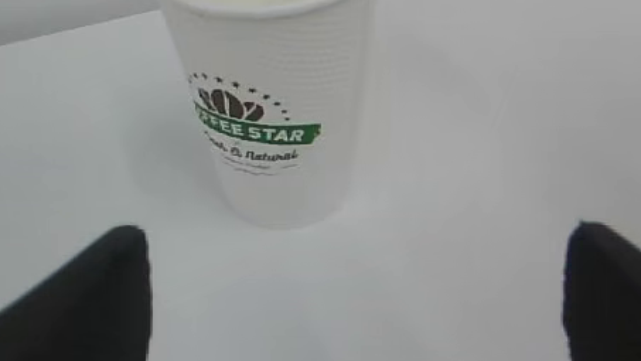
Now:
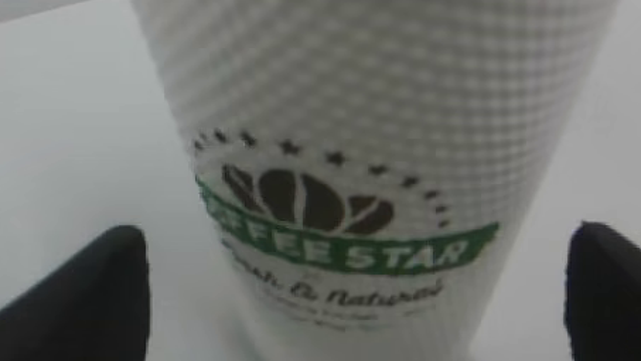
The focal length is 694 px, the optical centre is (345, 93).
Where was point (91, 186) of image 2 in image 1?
[151, 119]
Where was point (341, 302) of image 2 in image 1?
[252, 158]
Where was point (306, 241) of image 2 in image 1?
[232, 124]
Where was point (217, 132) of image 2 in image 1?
[194, 73]
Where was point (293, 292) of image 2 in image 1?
[232, 153]
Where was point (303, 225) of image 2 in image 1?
[229, 116]
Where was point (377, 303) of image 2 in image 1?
[267, 159]
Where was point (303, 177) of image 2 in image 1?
[225, 93]
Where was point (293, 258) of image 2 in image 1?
[228, 133]
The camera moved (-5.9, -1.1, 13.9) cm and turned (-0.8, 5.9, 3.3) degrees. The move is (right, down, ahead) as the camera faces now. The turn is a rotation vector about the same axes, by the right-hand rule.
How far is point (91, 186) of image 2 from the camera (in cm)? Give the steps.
Match in image 1: (151, 119)
Lens distortion: small
Corrected for the turn = (151, 119) rotated by (0.8, -5.9, -3.3) degrees = (73, 124)
Disparity in y = 124 − 186 = -62 px
Pixels from centre = 124 − 93 = 31 px
Depth = (focal length × move down − pixels from centre × move ahead) ÷ disparity = (694 × (-1.1) − 31 × 13.9) ÷ (-62) = (-763.4 − 430.9) ÷ (-62) = -1194.3 ÷ (-62) = 19.3 cm
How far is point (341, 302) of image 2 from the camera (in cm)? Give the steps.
Match in image 1: (252, 158)
Lens distortion: small
Corrected for the turn = (252, 158) rotated by (0.8, -5.9, -3.3) degrees = (182, 157)
Disparity in x = 182 − 341 = -159 px
Pixels from centre = 182 − 345 = -163 px
Depth = (focal length × move right − pixels from centre × move ahead) ÷ disparity = (694 × (-5.9) − (-163) × 13.9) ÷ (-159) = (-4094.6 − (-2265.7)) ÷ (-159) = -1828.9 ÷ (-159) = 11.5 cm
